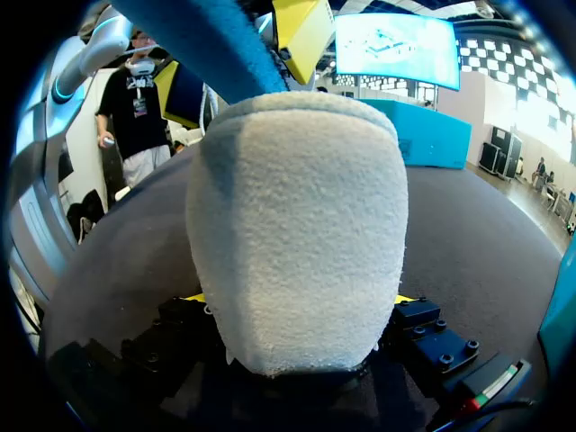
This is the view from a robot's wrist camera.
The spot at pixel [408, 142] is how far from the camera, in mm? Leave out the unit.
332
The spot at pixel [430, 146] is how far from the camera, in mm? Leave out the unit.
340
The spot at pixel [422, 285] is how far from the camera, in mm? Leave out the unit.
127
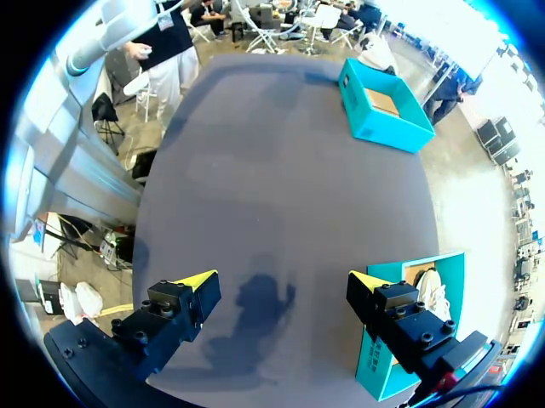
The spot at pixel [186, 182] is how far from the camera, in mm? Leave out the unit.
437
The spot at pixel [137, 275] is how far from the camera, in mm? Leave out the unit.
345
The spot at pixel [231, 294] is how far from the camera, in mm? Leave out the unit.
370
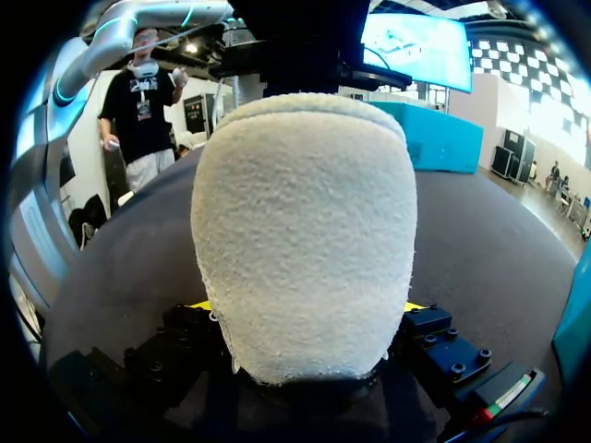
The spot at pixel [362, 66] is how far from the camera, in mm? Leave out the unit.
86
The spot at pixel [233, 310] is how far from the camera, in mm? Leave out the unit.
53
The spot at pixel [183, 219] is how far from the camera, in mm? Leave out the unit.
232
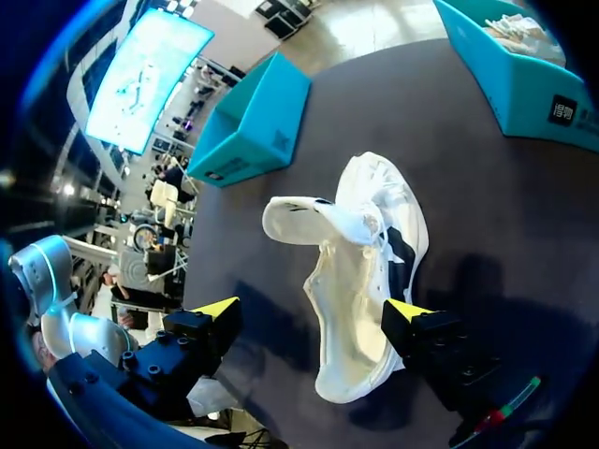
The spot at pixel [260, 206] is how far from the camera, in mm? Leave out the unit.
443
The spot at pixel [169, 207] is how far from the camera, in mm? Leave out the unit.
2188
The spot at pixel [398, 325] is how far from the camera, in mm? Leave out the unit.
87
